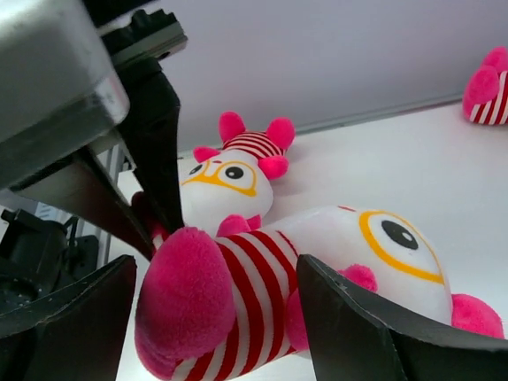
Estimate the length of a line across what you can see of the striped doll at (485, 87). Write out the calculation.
Physical span ~ 9.4 cm
Opposite edges: (485, 58), (485, 124)
Apparent span = 124 - 58 = 66 px
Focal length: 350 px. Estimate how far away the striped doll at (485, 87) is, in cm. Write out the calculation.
Distance = focal length * physical span / apparent span = 350 * 9.4 / 66 = 49.8 cm
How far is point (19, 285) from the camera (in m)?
0.325
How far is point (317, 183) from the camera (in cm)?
49.0
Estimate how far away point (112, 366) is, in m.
0.118
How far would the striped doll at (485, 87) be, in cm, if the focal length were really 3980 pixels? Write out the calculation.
Distance = focal length * physical span / apparent span = 3980 * 9.4 / 66 = 566.8 cm
